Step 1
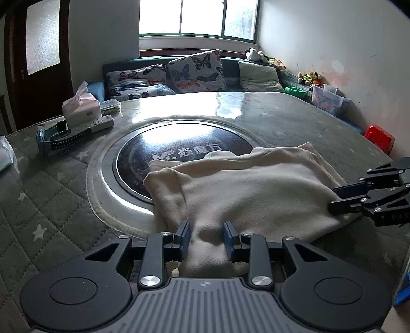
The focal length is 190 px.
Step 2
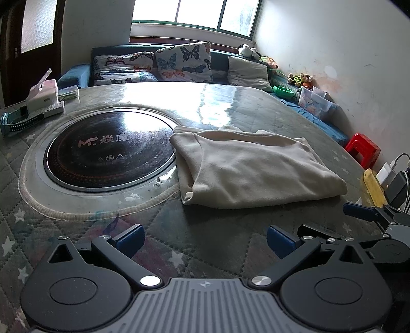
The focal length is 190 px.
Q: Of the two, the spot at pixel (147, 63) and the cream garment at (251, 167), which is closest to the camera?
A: The cream garment at (251, 167).
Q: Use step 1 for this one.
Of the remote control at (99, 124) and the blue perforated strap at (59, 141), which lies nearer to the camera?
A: The blue perforated strap.
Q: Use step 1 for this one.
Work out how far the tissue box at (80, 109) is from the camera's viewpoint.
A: 0.324 metres.
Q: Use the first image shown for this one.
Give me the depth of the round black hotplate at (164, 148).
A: 0.305 metres.
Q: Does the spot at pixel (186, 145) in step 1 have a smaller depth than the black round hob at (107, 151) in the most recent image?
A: No.
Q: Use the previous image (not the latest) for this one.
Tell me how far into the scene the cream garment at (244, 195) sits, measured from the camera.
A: 0.183 metres.
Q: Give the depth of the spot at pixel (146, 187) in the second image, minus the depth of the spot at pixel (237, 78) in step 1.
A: -1.844 metres.
